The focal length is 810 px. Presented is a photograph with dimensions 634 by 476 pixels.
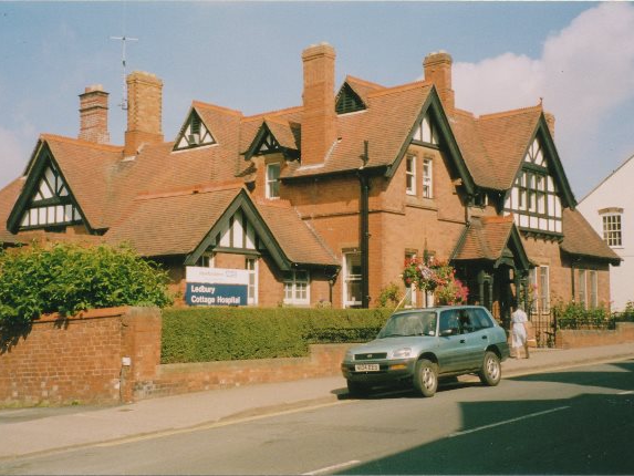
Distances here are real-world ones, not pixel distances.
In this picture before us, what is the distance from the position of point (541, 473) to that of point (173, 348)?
10.8 metres

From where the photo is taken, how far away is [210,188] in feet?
81.8

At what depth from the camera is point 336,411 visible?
1460cm

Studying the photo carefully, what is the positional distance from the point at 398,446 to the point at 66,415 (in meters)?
7.57

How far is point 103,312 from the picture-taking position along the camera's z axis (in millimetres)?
17241

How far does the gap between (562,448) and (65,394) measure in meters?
11.5

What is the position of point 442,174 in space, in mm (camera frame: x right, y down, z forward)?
(4682, -2383, 30197)

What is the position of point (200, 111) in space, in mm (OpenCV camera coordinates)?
(-4765, -5196, 33053)

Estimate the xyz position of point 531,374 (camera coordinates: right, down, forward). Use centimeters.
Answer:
(557, 355, 2093)

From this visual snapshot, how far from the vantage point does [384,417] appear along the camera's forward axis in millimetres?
13088

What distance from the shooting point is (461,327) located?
17.6 meters

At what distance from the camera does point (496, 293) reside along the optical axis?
1307 inches

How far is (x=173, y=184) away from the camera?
31816mm

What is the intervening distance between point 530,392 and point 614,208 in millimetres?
37517

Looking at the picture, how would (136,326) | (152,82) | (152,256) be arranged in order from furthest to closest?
(152,82) > (152,256) > (136,326)

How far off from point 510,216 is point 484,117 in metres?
7.16

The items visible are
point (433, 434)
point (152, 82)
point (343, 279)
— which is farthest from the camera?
point (152, 82)

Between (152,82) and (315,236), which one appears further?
(152,82)

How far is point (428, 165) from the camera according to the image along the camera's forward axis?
29852mm

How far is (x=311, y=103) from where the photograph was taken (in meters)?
29.5

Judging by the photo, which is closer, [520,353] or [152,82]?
[520,353]

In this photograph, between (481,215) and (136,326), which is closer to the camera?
(136,326)

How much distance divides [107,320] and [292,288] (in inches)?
412
